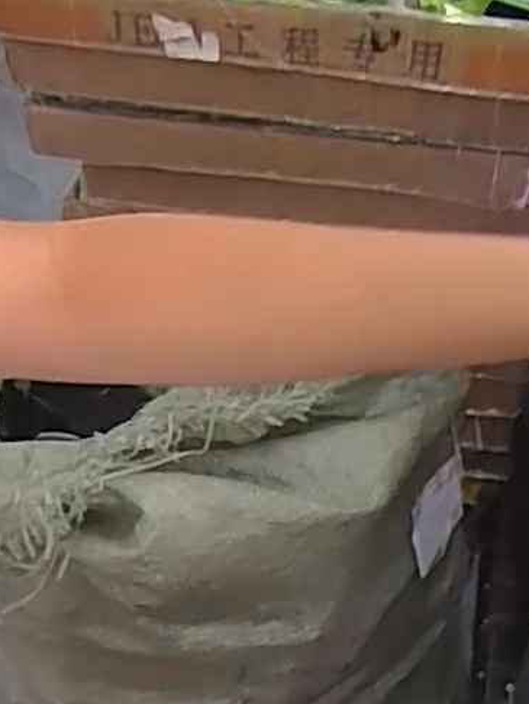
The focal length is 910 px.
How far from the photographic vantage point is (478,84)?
0.631 m

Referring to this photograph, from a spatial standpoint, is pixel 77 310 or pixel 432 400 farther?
pixel 432 400

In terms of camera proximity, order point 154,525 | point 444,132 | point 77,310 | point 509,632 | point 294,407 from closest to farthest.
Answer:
point 77,310 < point 154,525 < point 294,407 < point 444,132 < point 509,632

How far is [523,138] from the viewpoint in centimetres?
67.1

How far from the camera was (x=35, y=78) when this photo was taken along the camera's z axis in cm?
71.9

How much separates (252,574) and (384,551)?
0.120 m

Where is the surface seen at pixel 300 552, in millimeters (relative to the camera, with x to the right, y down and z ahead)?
(24, 135, 597)

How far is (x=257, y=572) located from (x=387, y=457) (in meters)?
0.128

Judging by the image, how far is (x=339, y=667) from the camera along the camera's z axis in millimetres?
663

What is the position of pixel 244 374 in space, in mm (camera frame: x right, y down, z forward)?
(-7, 9, 342)

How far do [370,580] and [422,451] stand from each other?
10.3 cm

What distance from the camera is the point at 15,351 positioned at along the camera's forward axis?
12.81 inches

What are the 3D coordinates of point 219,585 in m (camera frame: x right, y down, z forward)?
(-0.029, 0.154, 0.583)

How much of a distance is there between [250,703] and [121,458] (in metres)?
0.224

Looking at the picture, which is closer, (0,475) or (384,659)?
(0,475)

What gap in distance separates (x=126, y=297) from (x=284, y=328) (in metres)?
0.056

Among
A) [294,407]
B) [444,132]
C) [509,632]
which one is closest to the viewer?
[294,407]

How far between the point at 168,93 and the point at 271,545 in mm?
346

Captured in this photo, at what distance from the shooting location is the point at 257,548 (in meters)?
0.579

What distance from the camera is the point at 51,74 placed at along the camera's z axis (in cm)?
70.7

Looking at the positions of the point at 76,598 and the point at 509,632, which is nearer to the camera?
the point at 76,598

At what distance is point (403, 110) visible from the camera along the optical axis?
670mm

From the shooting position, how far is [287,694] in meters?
0.661
